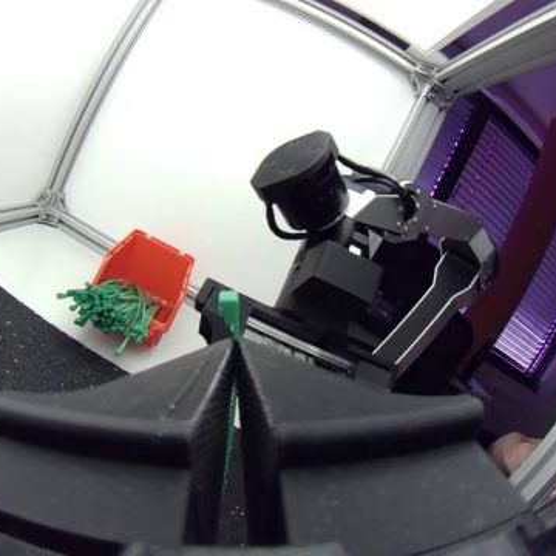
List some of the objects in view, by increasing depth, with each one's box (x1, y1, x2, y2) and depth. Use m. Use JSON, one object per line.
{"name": "black rubber mat", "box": [218, 429, 247, 547], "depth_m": 0.315}
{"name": "orange plastic bin", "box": [93, 230, 195, 346], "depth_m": 0.733}

